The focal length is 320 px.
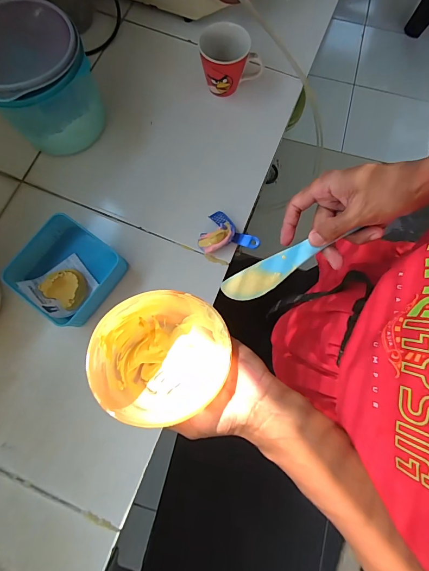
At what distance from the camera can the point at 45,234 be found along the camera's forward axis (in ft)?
1.626

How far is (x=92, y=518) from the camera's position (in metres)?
0.483

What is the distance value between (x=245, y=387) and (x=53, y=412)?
1.159 feet

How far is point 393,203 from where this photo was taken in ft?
0.928

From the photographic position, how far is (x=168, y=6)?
0.574 m

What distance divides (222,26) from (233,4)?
10.8 cm

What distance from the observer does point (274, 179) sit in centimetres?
141.4

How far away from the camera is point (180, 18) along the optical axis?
59.3 centimetres

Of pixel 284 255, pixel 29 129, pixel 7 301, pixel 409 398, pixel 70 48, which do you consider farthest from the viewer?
pixel 7 301

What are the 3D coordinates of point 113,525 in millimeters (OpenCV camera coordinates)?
(-138, 321, 481)

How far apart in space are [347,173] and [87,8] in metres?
0.651

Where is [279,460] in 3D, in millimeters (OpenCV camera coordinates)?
(55, 144, 294)

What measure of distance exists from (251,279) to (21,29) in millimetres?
473

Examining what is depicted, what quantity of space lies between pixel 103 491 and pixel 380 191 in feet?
1.727

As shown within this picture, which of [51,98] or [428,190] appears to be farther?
[51,98]

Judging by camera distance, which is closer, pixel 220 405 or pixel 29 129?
pixel 220 405

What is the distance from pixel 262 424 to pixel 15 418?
0.394m

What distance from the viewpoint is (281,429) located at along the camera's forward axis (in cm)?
28.9

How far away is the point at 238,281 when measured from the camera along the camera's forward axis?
1.094ft

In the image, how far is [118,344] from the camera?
13.19 inches

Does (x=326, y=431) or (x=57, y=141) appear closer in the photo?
(x=326, y=431)

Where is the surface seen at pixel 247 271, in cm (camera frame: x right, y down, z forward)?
(3.4, -1.7, 33.4)

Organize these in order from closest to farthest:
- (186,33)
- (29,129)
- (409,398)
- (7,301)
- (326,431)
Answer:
1. (409,398)
2. (326,431)
3. (29,129)
4. (7,301)
5. (186,33)
